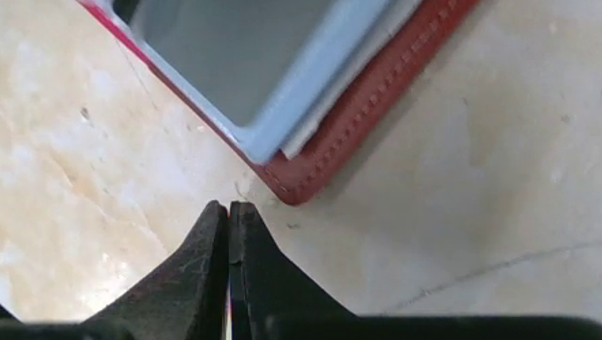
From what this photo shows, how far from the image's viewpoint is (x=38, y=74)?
7.11 inches

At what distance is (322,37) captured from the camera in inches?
5.20

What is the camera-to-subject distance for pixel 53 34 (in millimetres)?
175

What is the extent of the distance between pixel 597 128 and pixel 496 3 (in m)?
0.034

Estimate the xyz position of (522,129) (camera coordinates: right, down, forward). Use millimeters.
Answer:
(48, -9, 133)

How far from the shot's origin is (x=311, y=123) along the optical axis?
0.451 feet

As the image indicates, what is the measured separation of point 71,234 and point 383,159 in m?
0.108

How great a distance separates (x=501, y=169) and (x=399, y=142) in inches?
0.92

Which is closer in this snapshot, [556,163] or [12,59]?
[556,163]

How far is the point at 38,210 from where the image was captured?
193mm

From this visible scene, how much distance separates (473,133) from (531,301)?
4.0 cm

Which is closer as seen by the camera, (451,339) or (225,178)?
(451,339)

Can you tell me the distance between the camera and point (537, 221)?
0.447 feet

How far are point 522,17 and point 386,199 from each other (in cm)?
5.2

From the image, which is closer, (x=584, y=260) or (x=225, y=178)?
(x=584, y=260)

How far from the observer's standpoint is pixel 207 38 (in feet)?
0.470

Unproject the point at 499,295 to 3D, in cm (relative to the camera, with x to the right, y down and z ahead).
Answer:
(4.6, 2.9, 14.3)

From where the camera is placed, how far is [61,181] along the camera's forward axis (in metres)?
0.187

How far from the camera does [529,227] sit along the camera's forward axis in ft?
0.450

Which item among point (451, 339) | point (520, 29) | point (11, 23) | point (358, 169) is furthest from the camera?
point (11, 23)

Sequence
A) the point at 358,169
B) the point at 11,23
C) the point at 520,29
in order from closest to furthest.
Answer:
1. the point at 520,29
2. the point at 358,169
3. the point at 11,23

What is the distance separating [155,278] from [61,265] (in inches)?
4.59

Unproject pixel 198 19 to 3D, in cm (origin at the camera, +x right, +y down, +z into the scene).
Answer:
(-2.6, -3.7, 14.3)
